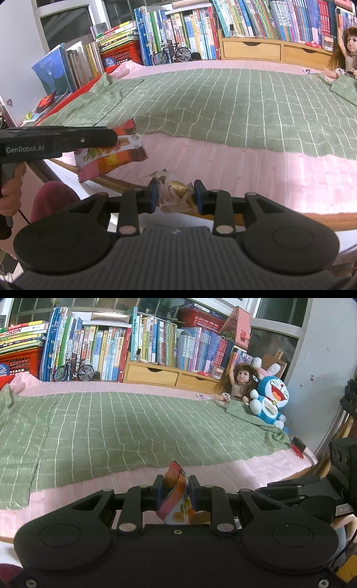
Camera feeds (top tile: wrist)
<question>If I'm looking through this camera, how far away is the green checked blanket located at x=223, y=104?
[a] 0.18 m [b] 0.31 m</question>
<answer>b</answer>
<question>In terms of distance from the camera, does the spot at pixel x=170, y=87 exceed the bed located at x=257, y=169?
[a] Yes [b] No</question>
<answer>a</answer>
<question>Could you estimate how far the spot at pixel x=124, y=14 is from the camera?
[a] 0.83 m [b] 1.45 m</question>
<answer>a</answer>
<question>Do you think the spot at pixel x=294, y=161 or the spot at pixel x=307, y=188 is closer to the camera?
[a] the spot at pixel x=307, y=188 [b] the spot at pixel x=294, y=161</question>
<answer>a</answer>
